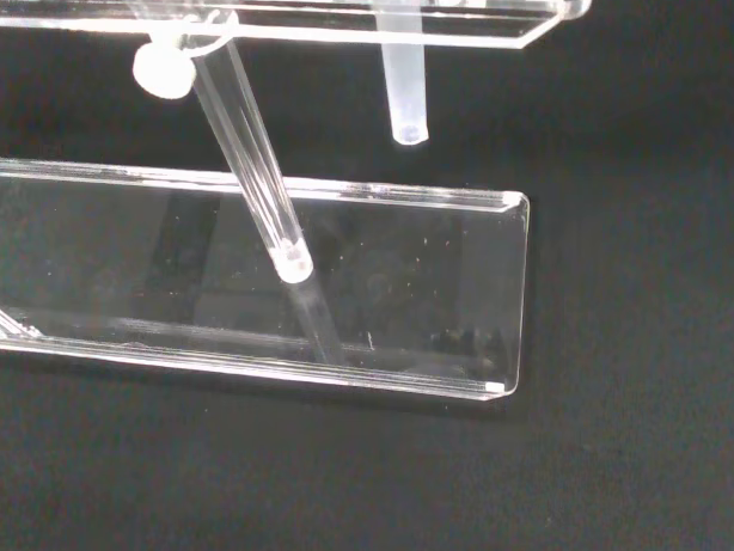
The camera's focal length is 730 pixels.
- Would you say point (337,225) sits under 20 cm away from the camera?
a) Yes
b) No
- b)
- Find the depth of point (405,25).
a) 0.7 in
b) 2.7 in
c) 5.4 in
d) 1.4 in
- c)
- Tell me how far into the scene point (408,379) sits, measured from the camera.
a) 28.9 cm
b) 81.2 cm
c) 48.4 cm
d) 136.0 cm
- a)
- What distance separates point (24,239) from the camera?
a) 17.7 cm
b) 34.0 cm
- b)
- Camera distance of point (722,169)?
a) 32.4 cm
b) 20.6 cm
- a)
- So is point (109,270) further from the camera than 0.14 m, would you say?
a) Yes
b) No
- a)
